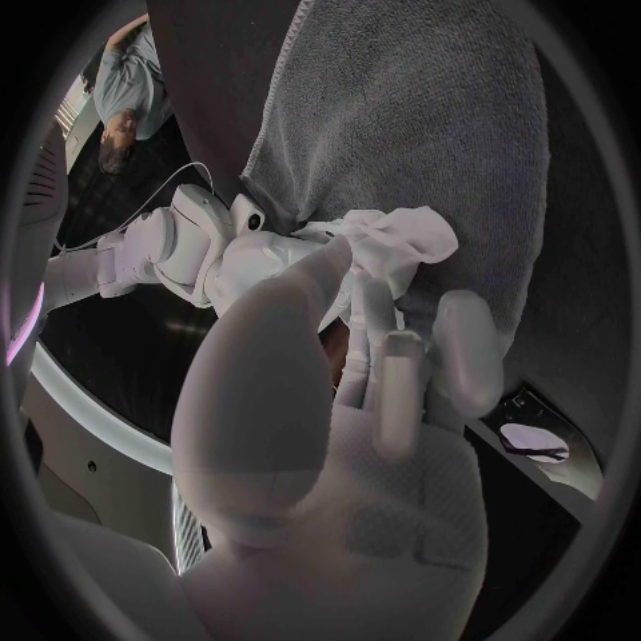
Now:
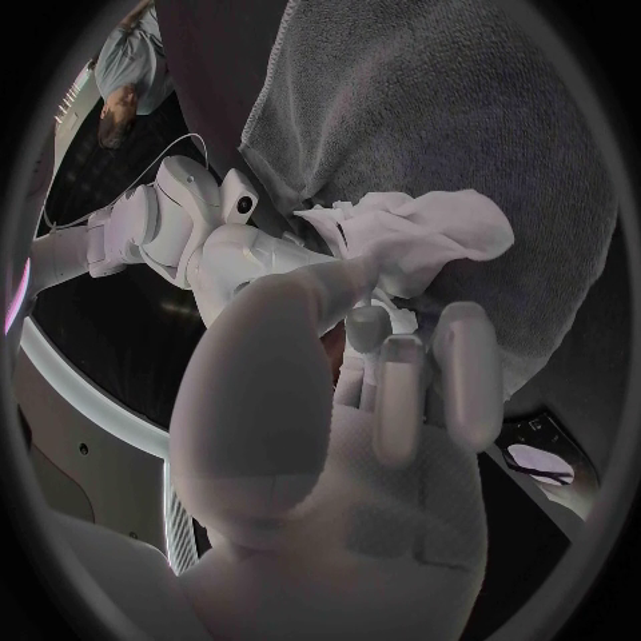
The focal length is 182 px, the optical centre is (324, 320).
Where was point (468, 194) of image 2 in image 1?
[422, 210]
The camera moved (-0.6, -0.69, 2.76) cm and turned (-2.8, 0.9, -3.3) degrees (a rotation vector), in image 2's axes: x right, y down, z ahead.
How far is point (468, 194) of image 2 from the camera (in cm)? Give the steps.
In image 1: (422, 210)
Lens distortion: too large to triangulate
Estimated depth ≈ 5.0 cm
